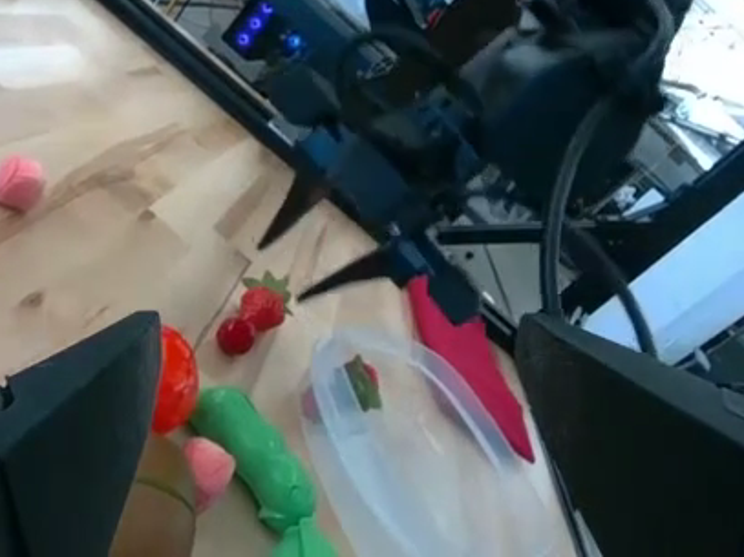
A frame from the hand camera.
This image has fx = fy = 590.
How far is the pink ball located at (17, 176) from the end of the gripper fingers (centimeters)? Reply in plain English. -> Something like 31.4 cm.
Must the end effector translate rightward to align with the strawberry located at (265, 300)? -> no
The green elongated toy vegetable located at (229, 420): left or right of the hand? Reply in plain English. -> The answer is left.
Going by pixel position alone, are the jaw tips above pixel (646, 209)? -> No.
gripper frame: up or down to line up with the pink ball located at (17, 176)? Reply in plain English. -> In the gripper's frame, pointing straight at the pink ball located at (17, 176) requires the gripper to move down.
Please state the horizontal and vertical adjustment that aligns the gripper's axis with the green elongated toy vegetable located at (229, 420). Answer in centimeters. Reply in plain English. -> You'd move 4.3 cm left and 15.2 cm down.
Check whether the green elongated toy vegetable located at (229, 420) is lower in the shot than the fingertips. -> Yes.
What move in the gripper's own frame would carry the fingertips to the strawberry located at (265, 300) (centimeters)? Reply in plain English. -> It's 2.8 cm left, 13.5 cm down and 28.9 cm forward in the gripper's frame.
